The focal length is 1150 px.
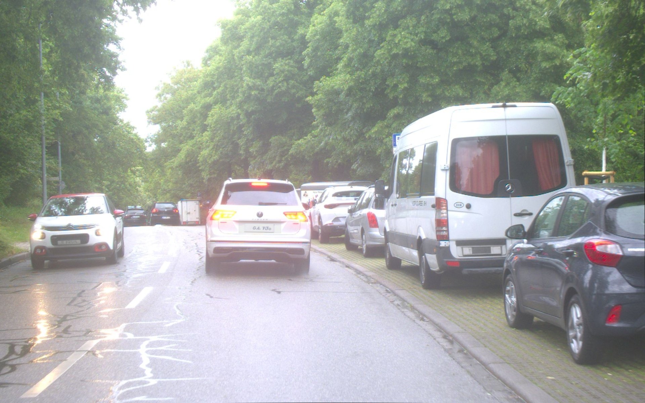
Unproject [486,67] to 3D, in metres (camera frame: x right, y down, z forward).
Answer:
(5.48, -4.25, 37.98)

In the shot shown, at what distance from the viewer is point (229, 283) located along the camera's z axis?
18482 mm

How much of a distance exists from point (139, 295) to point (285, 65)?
46.5 m

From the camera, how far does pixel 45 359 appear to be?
10298 mm

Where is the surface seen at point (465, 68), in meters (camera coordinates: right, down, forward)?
(4.75, -4.20, 37.70)

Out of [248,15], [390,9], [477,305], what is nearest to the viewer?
[477,305]

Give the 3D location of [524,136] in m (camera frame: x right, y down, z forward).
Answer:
(2.71, -0.80, 15.31)

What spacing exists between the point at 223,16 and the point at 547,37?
116ft

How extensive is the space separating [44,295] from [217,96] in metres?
61.9

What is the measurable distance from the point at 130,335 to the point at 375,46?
28.4 meters

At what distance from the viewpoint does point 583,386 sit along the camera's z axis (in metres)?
8.83

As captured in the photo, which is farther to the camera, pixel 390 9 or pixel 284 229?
pixel 390 9

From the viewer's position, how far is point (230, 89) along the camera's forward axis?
241ft

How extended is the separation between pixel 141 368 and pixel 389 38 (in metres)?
30.0

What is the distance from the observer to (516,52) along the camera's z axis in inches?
1510

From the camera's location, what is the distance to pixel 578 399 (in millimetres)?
8316

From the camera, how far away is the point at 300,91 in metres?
61.9

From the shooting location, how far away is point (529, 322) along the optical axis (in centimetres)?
1153

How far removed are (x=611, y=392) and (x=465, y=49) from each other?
98.5 feet

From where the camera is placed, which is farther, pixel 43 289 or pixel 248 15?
pixel 248 15

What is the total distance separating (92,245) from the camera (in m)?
23.6

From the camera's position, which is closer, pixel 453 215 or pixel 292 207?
pixel 453 215

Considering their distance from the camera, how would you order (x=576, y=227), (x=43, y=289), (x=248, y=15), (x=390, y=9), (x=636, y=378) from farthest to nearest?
(x=248, y=15)
(x=390, y=9)
(x=43, y=289)
(x=576, y=227)
(x=636, y=378)
